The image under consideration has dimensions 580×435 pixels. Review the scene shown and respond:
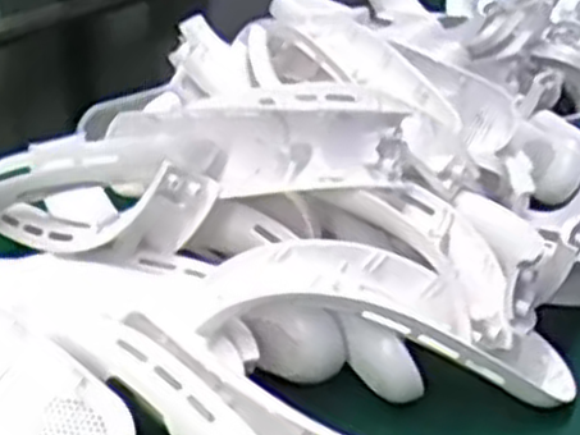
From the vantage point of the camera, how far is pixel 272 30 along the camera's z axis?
0.660 meters

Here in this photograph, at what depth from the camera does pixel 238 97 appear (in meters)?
0.663

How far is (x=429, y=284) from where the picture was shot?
513 mm

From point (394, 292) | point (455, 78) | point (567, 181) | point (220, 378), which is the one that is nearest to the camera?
point (220, 378)

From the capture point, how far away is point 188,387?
17.67 inches

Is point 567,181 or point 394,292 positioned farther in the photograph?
point 567,181

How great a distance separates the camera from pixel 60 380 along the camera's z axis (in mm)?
475

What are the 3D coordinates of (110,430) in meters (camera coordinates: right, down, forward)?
(-0.085, 0.101, 0.466)

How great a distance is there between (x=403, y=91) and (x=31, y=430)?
1.087 ft

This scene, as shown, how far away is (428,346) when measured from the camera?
19.14 inches

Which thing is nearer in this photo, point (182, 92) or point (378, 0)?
point (182, 92)

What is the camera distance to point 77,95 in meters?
2.059

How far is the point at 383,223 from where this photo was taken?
20.73 inches

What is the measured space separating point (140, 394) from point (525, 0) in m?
0.892

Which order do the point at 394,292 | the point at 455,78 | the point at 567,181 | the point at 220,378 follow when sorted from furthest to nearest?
the point at 567,181 → the point at 455,78 → the point at 394,292 → the point at 220,378

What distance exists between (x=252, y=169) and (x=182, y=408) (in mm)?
160

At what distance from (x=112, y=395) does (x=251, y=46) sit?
0.288m

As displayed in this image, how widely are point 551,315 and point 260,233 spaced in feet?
0.654

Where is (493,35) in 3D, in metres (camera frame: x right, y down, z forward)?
(0.167, -0.150, 0.803)

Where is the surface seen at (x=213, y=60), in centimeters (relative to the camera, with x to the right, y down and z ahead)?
(-5.4, -11.1, 68.8)

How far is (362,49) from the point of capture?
664 millimetres

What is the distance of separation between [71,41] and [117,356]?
160.5cm

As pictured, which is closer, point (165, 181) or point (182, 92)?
point (165, 181)
